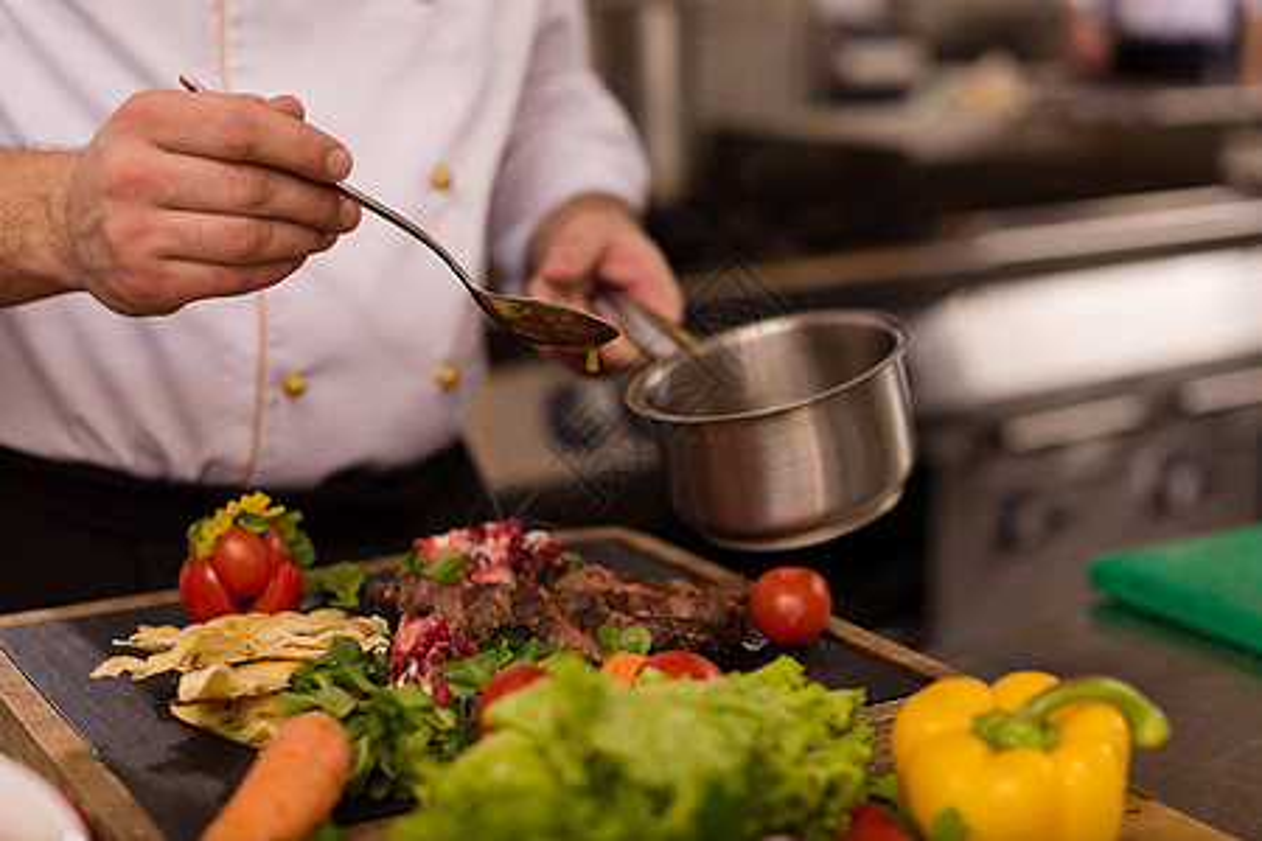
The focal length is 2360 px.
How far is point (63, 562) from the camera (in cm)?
110.4
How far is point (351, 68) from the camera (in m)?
1.116
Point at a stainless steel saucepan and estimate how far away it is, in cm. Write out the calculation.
Location: (781, 424)
Edges: (640, 416), (912, 424)
Size in pixels = √((912 - 640)² + (424 - 416)²) = 272 px
Physical size ≈ 11.4 cm
Depth = focal length × physical size / size in pixels = 2360 × 11.4 / 272 = 98.9 cm
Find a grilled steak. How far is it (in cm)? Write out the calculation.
Location: (576, 606)
Edges: (360, 598), (744, 615)
Size in pixels = √((744 - 360)² + (615 - 598)²) = 384 px
Physical size ≈ 15.9 cm
Depth = focal length × physical size / size in pixels = 2360 × 15.9 / 384 = 97.7 cm
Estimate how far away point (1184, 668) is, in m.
1.033
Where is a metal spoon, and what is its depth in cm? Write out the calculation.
Location: (489, 301)
Edges: (180, 82), (595, 346)
Size in pixels = √((595 - 180)² + (346 - 82)²) = 492 px
Physical size ≈ 20.1 cm
Depth = focal length × physical size / size in pixels = 2360 × 20.1 / 492 = 96.4 cm
